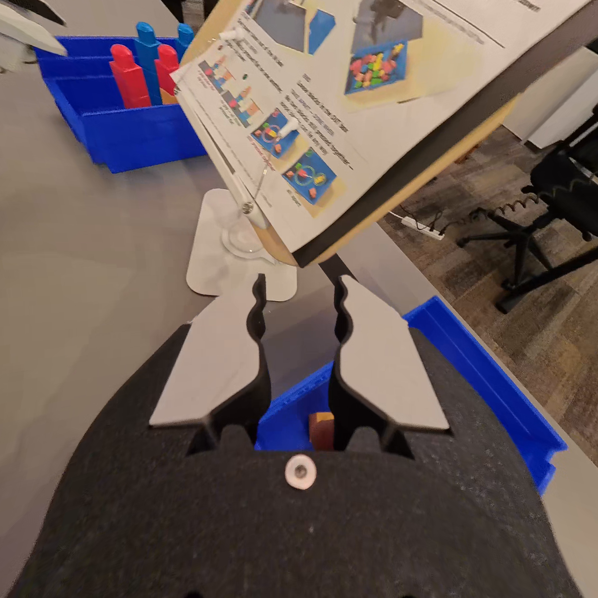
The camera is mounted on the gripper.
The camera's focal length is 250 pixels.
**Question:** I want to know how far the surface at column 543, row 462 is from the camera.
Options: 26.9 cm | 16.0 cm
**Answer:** 26.9 cm

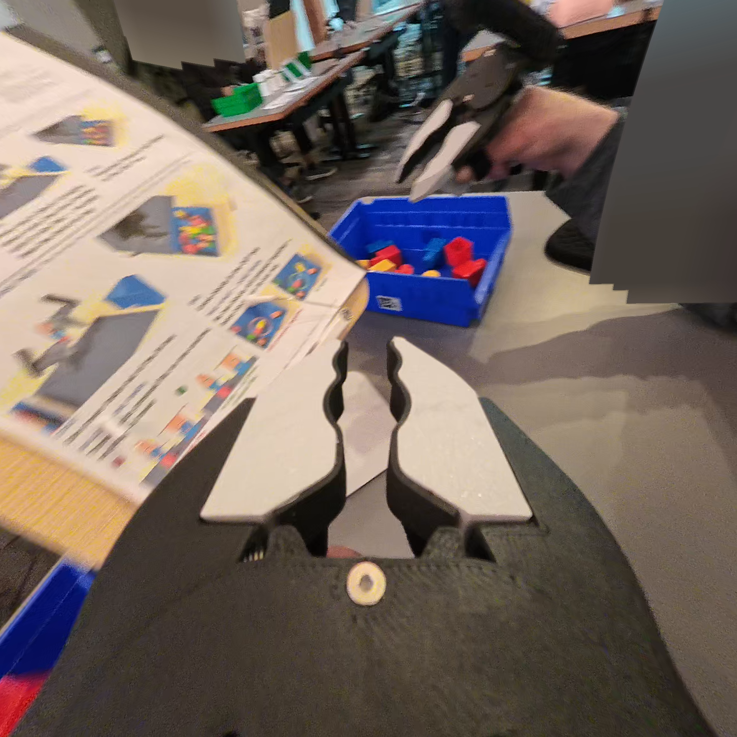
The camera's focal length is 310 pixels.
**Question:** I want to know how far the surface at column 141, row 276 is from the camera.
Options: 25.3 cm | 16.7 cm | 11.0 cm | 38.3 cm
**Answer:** 25.3 cm

